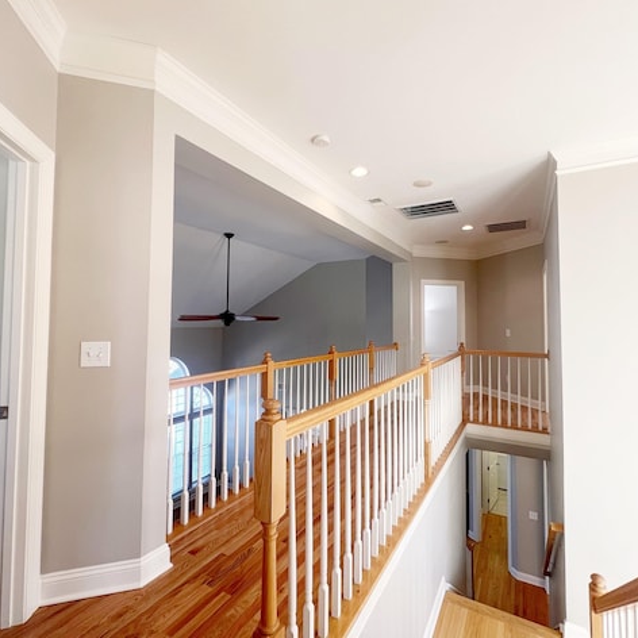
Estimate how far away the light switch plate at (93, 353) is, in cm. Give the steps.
Edges: (79, 354), (110, 354)
True size ≈ 14.2 cm
Apparent size = 110 - 79 = 31 px
Focal length ≈ 350 px
Distance = focal length * true size / apparent size = 350 * 14.2 / 31 = 160.3 cm
